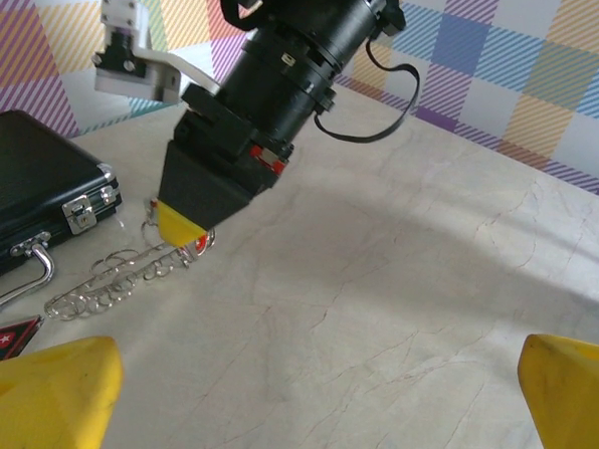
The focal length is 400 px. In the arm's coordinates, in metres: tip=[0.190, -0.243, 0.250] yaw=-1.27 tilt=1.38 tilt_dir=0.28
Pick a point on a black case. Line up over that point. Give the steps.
Black case: at (56, 190)
Where the gripper would land: below the picture
Gap right in the picture ~ -0.242 m
Gap up in the picture ~ 0.270 m
Picture right, in the arm's axes = (cos(yaw), sin(yaw)) = (cos(-1.27), sin(-1.27)) = (0.296, -0.955)
Picture up, in the arm's axes = (-sin(yaw), cos(yaw)) = (0.955, 0.296)
Move = gap right * picture right + gap up * picture up = -0.242 * (0.296, -0.955) + 0.270 * (0.955, 0.296) = (0.186, 0.311) m
Target = tip + move = (0.190, -0.243) + (0.186, 0.311) = (0.376, 0.068) m
Length of the move = sqrt(0.186**2 + 0.311**2) = 0.362 m
Lined up before the move (within 0.02 m)? 0.362 >= 0.02, so no
